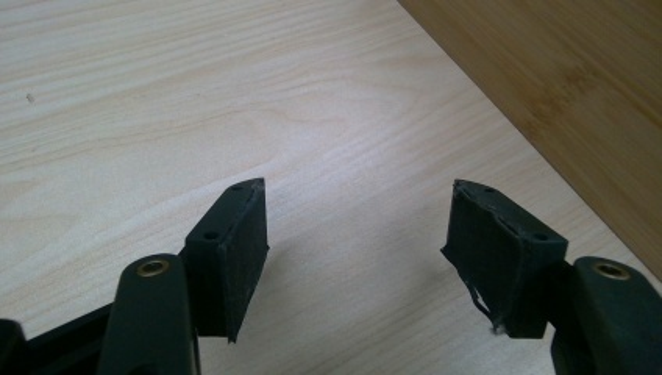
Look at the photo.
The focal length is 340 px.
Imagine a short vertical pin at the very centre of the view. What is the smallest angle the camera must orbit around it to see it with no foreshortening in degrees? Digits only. 62
